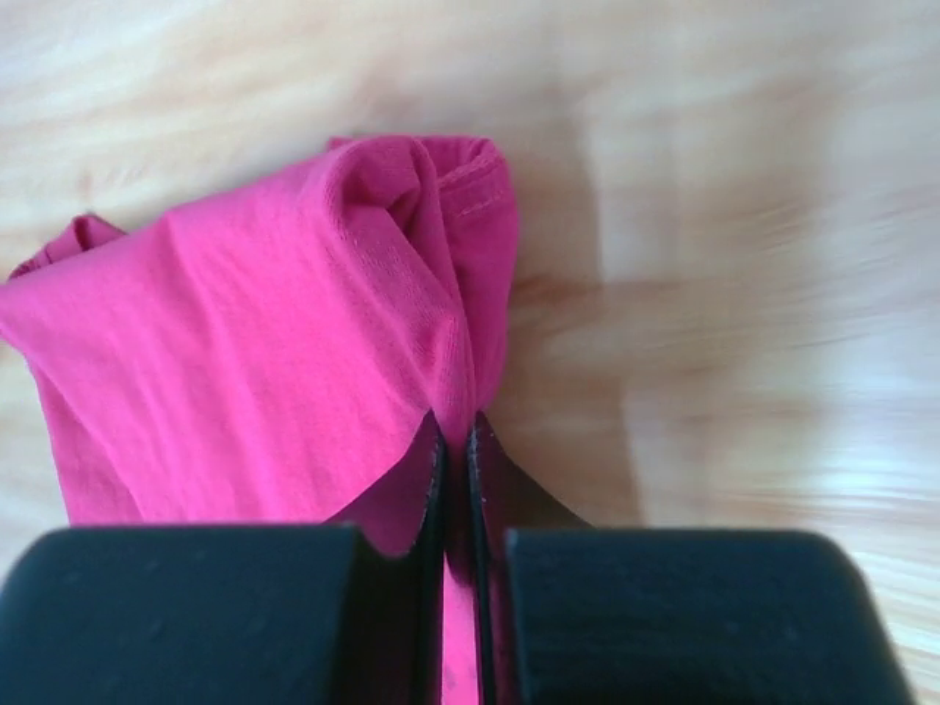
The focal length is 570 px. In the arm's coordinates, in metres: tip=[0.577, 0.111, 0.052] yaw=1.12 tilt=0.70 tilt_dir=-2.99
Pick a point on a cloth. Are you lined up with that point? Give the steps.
Cloth: at (240, 359)
Going straight down, the gripper lands at: (500, 391)
Error right in the picture ≈ -0.084 m
Error up in the picture ≈ 0.005 m
Picture right, in the arm's axes = (cos(yaw), sin(yaw)) = (cos(1.12), sin(1.12)) = (0.436, 0.900)
Picture up, in the arm's axes = (-sin(yaw), cos(yaw)) = (-0.900, 0.436)
Move = error right * picture right + error up * picture up = -0.084 * (0.436, 0.900) + 0.005 * (-0.900, 0.436) = (-0.041, -0.073) m
Target = tip + move = (0.577, 0.111) + (-0.041, -0.073) = (0.536, 0.038) m
Length of the move = sqrt((-0.041)^2 + (-0.073)^2) = 0.084 m
Lined up (within 0.02 m)? 0.084 >= 0.02, so no
